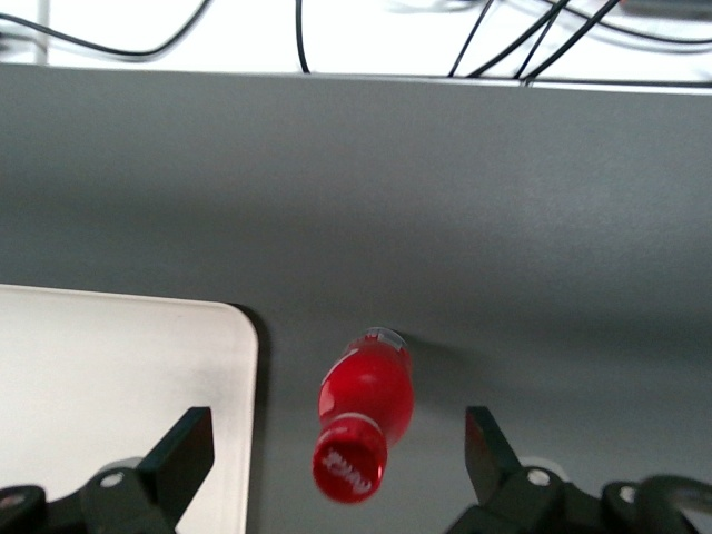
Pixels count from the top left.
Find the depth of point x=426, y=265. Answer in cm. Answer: About 34 cm.
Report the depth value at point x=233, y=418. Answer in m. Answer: Around 0.35 m.
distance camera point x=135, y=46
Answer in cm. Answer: I'd estimate 37 cm.
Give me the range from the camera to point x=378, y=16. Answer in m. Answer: Its depth is about 0.35 m.
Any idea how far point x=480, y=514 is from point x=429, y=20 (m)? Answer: approx 0.37 m
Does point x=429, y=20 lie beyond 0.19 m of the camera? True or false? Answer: true
